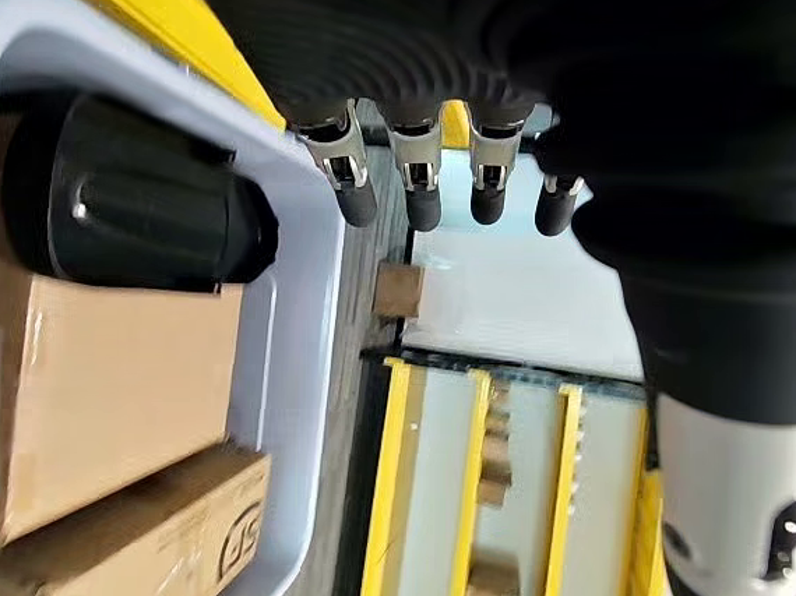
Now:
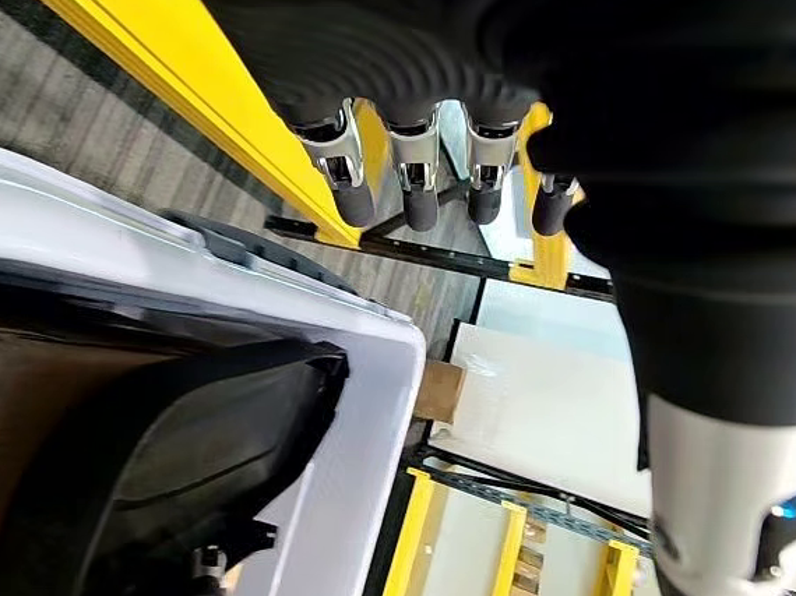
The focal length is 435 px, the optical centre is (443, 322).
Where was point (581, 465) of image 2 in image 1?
[537, 337]
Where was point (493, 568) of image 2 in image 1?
[468, 429]
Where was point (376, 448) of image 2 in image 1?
[322, 260]
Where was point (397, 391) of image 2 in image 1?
[330, 213]
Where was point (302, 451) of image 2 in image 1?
[263, 259]
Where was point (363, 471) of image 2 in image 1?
[316, 278]
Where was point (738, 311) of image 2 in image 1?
on the gripper
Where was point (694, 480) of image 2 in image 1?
on the gripper
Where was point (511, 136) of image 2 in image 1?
on the gripper
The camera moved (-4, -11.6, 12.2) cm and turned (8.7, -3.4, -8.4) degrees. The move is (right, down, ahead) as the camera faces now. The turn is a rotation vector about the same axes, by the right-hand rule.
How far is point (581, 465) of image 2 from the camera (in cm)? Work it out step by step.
Same point in image 1: (537, 337)
Lens distortion: small
With the camera's turn undone = (537, 337) rotated by (-8.7, 3.4, 8.4) degrees = (558, 421)
Shift in y = 421 - 465 = -44 px
Pixels from centre = 421 - 322 = 99 px
Depth = (focal length * move down - pixels from centre * move ahead) / shift = (435 * (-11.6) - 99 * 12.2) / (-44) = (-5046 - 1207.8) / (-44) = -6253.8 / (-44) = 142.1 cm
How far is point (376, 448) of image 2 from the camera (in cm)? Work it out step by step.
Same point in image 1: (322, 260)
Lens distortion: small
With the camera's turn undone = (322, 260) rotated by (-8.7, 3.4, 8.4) degrees = (356, 312)
Shift in y = 312 - 448 = -136 px
Pixels from centre = 312 - 322 = -10 px
Depth = (focal length * move down - pixels from centre * move ahead) / shift = (435 * (-11.6) - (-10) * 12.2) / (-136) = (-5046 - (-122)) / (-136) = -4924 / (-136) = 36.2 cm
